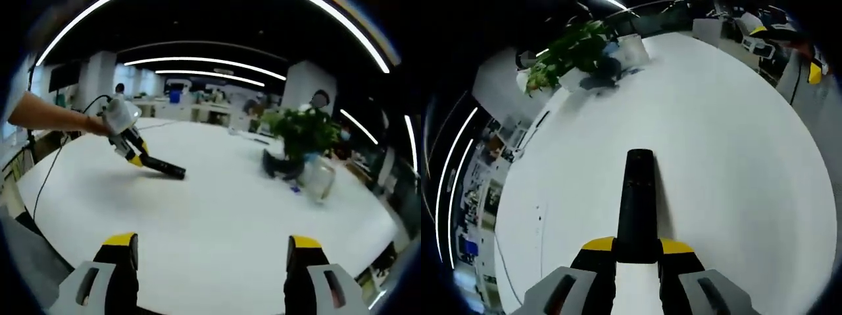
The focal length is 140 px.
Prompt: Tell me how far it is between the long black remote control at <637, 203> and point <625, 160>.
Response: 4.4 inches

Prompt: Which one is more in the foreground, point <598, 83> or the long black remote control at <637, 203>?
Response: the long black remote control at <637, 203>

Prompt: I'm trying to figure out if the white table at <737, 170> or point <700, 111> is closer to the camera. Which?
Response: the white table at <737, 170>

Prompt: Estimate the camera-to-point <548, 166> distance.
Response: 12.9 inches

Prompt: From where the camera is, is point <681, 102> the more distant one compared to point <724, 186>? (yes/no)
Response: yes

